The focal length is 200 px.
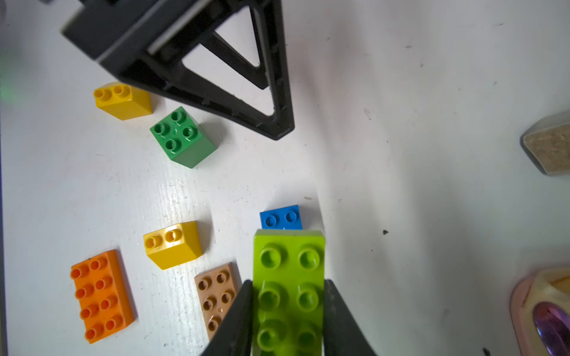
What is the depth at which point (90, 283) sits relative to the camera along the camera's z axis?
0.574 ft

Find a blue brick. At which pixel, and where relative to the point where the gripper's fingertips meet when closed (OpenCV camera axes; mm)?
[281,217], offset (-4, -18, 76)

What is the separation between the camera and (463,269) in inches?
7.73

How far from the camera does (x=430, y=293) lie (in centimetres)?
19.2

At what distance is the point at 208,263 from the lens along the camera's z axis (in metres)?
0.189

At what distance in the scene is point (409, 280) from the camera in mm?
193

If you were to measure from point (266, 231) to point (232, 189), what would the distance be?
0.390 ft

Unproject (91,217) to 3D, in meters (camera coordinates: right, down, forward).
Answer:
(-0.185, 0.037, 0.190)

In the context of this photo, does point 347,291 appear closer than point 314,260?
No

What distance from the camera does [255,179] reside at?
20.0cm

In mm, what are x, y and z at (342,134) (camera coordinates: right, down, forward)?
(60, -40, 209)

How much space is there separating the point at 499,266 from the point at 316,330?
0.233 meters

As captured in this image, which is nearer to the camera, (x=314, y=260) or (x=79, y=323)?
(x=314, y=260)

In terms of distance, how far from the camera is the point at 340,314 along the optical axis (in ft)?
0.231

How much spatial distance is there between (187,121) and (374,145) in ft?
0.591

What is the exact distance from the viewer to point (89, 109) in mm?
203

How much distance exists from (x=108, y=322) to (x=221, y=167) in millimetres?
153

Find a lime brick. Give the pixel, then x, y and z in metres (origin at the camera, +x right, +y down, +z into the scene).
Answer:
(288,256), at (0.001, 0.031, 0.082)
